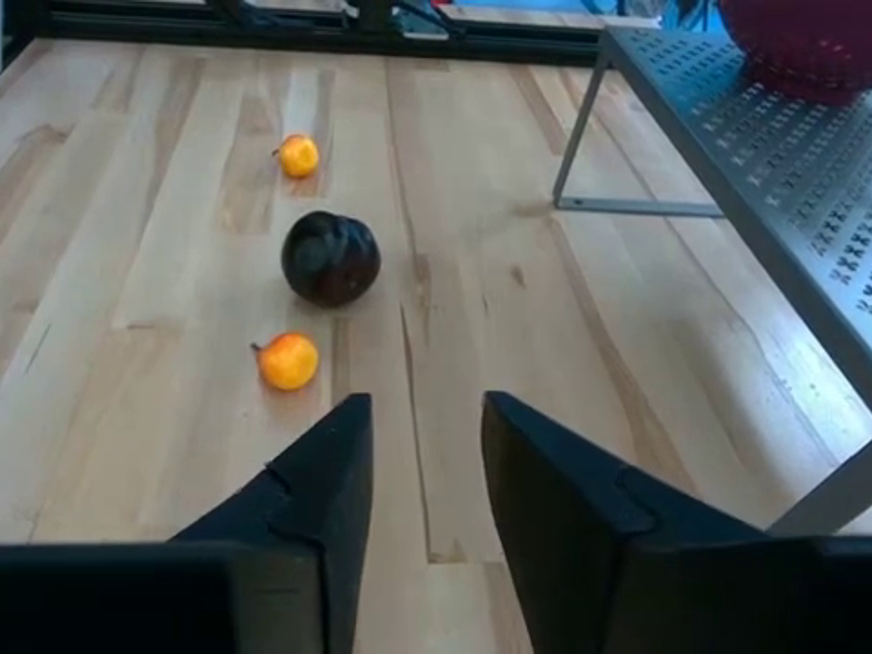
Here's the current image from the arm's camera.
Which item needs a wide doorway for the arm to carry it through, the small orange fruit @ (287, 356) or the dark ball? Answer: the dark ball
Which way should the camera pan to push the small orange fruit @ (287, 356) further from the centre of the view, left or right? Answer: right
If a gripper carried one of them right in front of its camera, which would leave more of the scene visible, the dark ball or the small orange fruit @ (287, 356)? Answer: the small orange fruit
